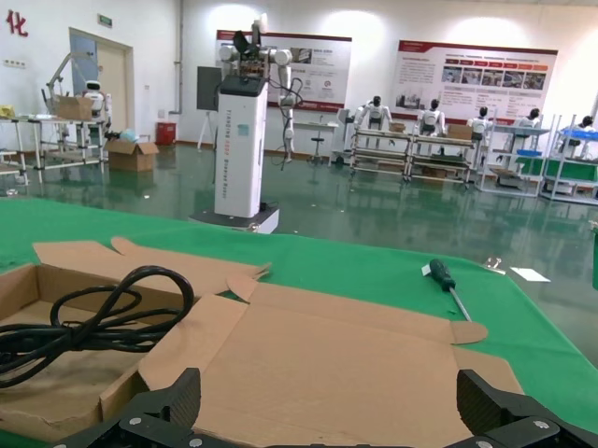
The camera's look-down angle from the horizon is 17 degrees.
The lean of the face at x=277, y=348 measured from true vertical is 84 degrees.
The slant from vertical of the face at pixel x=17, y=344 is 9 degrees.
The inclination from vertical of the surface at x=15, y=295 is 4 degrees.
